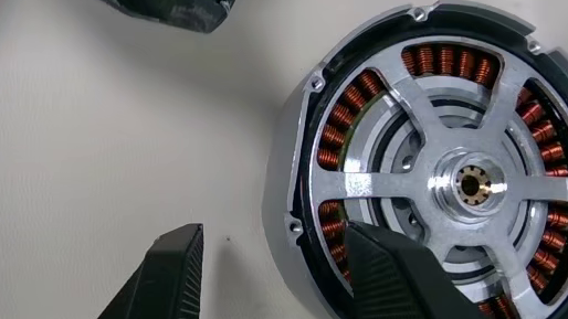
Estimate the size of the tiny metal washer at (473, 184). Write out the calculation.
Actual span: about 1.0 cm
Endpoints: (473, 166), (473, 204)
Span in the image = 204 - 166 = 38 px
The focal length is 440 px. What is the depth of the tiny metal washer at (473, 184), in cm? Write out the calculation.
Distance from the camera = focal length * actual span / span in the image = 440 * 1.0 / 38 = 11.6 cm
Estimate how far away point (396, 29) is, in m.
0.115
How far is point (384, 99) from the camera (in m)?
0.112
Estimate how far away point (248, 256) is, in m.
0.128
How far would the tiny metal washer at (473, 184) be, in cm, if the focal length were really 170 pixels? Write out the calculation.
Distance from the camera = focal length * actual span / span in the image = 170 * 1.0 / 38 = 4.5 cm
